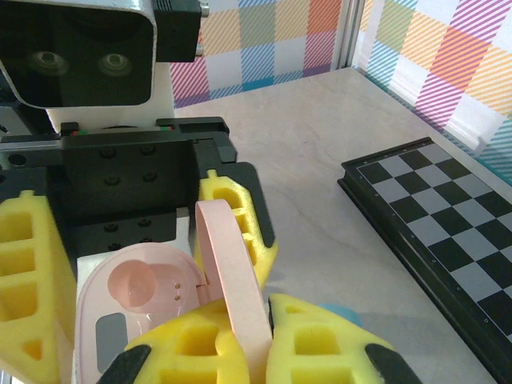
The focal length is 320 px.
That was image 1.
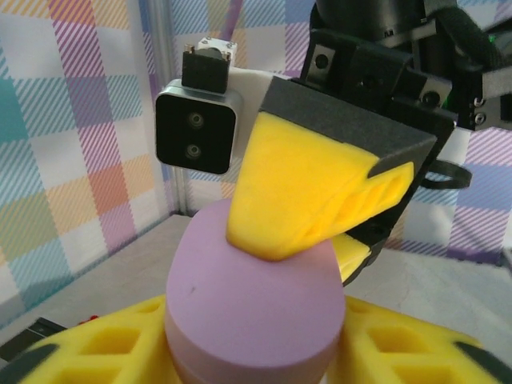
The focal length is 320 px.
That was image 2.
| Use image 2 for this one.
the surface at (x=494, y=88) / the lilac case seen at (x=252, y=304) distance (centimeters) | 18 |
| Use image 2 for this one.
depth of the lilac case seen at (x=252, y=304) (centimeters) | 7 |
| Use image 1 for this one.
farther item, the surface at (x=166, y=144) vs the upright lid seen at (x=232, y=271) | surface at (x=166, y=144) |
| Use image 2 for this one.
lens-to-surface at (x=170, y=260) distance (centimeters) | 61 |
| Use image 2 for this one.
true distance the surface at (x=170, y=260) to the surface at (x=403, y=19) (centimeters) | 56 |
